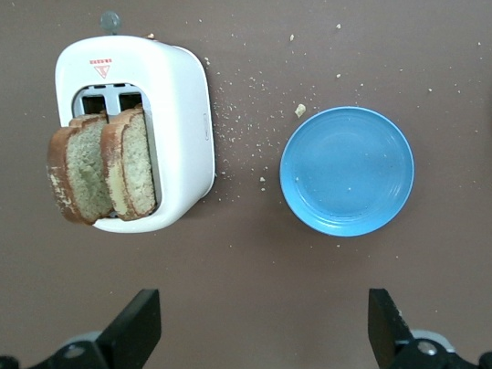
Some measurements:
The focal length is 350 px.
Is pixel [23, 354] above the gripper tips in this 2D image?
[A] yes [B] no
B
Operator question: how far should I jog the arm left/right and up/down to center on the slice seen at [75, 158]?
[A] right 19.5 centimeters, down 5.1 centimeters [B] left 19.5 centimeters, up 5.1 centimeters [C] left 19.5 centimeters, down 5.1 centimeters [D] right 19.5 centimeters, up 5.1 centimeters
B
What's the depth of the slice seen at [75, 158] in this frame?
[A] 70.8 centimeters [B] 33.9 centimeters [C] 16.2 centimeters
B
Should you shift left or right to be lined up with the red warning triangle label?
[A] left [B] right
A
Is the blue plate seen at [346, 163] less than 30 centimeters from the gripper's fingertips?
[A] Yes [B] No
B
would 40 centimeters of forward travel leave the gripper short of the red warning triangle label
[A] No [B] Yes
A
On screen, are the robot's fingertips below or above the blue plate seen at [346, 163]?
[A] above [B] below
B
